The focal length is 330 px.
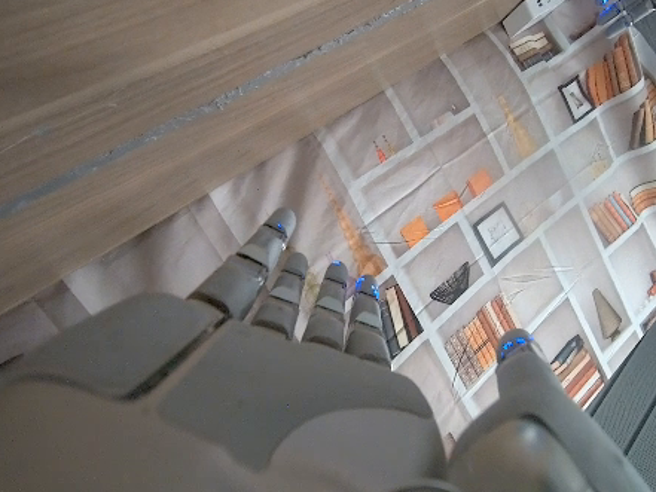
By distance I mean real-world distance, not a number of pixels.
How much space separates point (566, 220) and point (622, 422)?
106.2cm

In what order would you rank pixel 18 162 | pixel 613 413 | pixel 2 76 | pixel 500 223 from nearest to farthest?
1. pixel 2 76
2. pixel 18 162
3. pixel 500 223
4. pixel 613 413

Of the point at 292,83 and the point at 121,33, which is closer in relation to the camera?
the point at 121,33

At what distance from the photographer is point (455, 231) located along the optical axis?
667 millimetres

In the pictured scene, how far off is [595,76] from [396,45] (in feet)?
2.281

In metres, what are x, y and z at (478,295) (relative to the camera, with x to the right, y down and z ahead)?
(0.319, 0.096, 0.665)

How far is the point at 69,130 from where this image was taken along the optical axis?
245 mm

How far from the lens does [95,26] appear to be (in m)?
0.189

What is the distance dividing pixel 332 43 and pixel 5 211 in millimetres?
311

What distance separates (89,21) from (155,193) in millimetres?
266

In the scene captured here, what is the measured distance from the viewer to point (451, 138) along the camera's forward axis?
69.0 cm

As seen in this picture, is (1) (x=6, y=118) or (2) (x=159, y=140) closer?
(1) (x=6, y=118)

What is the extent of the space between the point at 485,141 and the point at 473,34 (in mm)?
222

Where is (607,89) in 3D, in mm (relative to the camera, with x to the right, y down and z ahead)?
(735, -379, 809)

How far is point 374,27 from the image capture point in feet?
1.271

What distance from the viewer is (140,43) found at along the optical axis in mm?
215

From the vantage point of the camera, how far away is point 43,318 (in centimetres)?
51.0

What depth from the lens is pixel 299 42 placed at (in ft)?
1.049

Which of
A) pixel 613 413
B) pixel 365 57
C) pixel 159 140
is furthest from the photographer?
pixel 613 413

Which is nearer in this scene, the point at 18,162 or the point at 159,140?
the point at 18,162

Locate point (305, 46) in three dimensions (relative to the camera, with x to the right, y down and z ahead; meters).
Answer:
(-0.019, -0.176, 0.333)

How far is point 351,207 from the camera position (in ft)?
2.038

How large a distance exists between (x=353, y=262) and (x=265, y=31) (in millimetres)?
395
